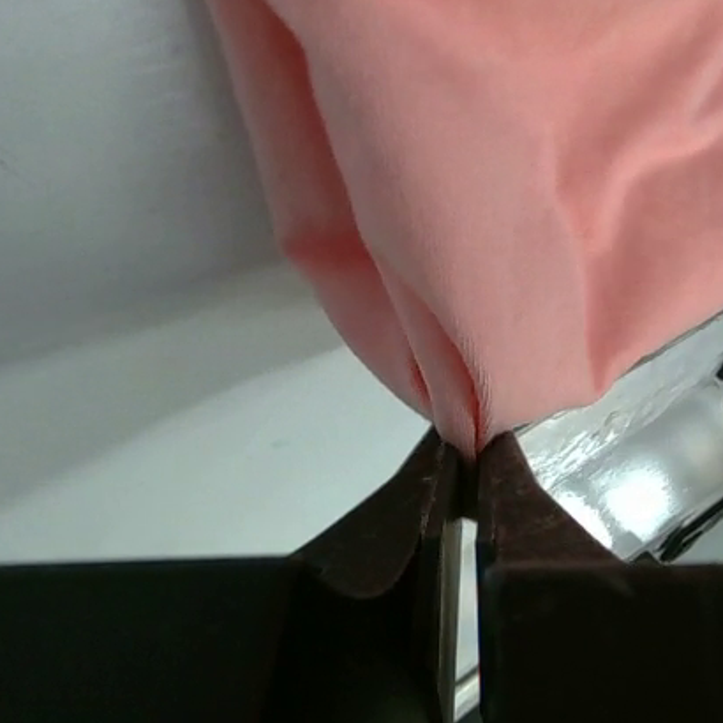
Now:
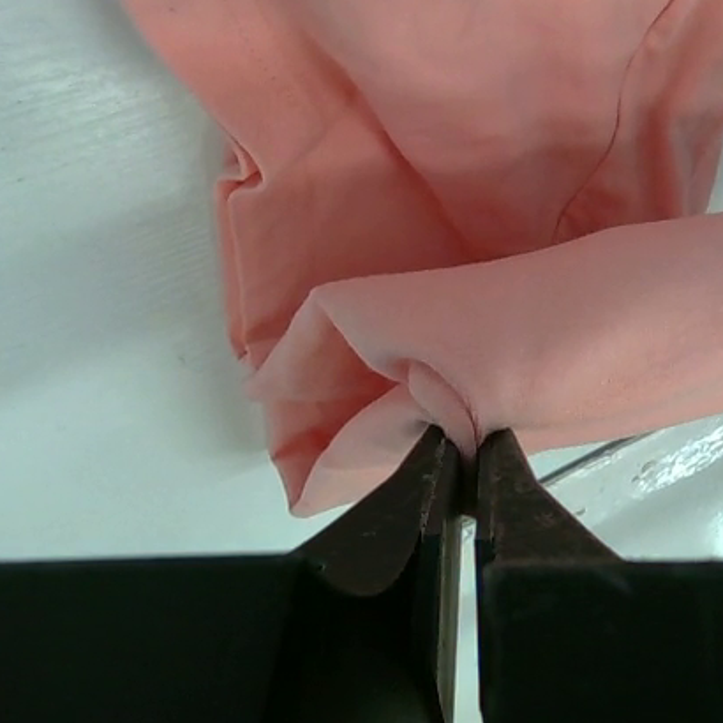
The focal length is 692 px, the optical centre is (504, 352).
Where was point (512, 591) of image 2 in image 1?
on the gripper
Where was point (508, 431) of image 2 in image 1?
on the gripper
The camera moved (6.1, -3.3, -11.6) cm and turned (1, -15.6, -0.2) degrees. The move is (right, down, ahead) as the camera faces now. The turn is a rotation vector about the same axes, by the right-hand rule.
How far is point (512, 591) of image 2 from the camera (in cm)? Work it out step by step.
In image 1: it moves with the camera, so can't triangulate
Estimated depth ≈ 3.4 cm
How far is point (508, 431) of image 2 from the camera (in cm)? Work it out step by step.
In image 1: it moves with the camera, so can't triangulate
Estimated depth ≈ 13.2 cm
